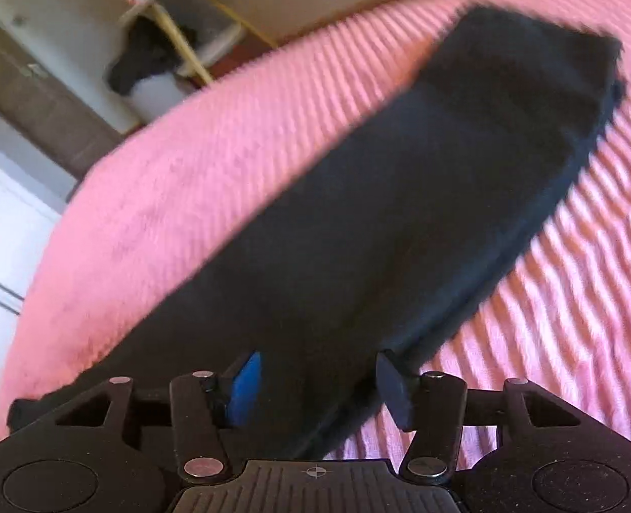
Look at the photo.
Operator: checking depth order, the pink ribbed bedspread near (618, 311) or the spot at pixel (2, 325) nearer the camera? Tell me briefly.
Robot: Looks like the pink ribbed bedspread near (618, 311).
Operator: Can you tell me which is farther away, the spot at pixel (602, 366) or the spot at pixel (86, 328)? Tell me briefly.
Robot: The farther one is the spot at pixel (86, 328).
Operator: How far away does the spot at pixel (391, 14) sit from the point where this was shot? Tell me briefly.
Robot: 37.1 cm, roughly.
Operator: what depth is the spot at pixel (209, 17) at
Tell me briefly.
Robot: Somewhere near 155.5 cm.
